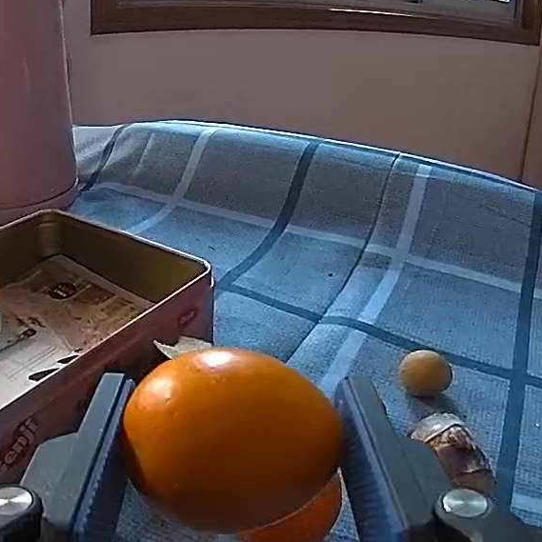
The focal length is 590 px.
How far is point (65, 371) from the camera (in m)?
0.243
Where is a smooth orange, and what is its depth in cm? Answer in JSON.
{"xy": [232, 440], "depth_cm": 9.1}
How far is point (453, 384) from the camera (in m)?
0.313
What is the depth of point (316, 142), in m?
0.528
